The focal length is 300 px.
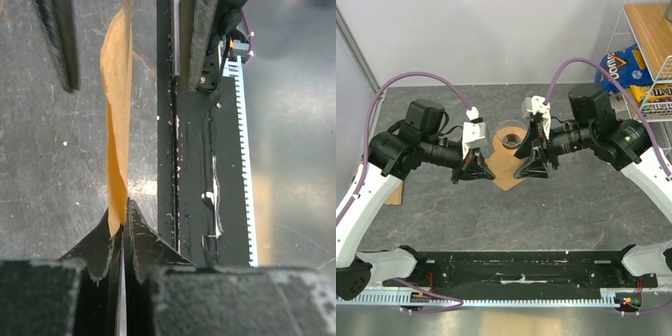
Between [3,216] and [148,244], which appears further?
[3,216]

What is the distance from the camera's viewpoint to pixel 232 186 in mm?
515

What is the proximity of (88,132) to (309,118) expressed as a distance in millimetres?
404

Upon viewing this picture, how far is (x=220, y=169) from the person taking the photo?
0.52 metres

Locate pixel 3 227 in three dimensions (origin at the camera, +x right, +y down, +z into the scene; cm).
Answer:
(-23.8, 8.6, 41.1)

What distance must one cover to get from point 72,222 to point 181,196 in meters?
0.18

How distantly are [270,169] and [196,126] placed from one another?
147 millimetres

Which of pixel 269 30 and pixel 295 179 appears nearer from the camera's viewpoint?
pixel 295 179

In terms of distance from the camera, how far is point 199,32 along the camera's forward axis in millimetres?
110

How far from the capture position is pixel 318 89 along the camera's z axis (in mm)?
619

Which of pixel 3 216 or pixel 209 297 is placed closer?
pixel 209 297

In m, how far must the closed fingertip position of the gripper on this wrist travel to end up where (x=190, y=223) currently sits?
0.35

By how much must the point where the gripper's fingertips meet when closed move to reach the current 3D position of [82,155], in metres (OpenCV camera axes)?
(-0.115, -0.040, 0.321)

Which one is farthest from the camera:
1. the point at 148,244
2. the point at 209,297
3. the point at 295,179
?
the point at 295,179

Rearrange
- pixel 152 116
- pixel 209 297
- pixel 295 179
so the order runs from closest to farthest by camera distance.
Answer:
1. pixel 209 297
2. pixel 152 116
3. pixel 295 179

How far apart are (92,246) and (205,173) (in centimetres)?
43.3

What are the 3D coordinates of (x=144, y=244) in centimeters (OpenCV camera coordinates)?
(-0.7, 2.3, 9.0)

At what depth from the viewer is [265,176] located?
538 mm

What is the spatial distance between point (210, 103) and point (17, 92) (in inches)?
12.96

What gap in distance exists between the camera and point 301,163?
1.849ft

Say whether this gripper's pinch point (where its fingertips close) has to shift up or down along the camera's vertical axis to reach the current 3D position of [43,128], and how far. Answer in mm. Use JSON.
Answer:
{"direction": "up", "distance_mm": 83}

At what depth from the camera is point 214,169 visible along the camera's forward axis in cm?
51.5

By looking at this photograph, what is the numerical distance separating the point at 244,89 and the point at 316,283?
0.58 meters

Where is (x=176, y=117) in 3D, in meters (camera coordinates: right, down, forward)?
(0.013, -0.087, 0.528)

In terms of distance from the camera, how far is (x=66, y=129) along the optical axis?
1.551 feet

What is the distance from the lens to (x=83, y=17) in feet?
1.76

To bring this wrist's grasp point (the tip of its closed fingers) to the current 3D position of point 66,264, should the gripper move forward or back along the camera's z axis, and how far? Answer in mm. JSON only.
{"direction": "back", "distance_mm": 114}
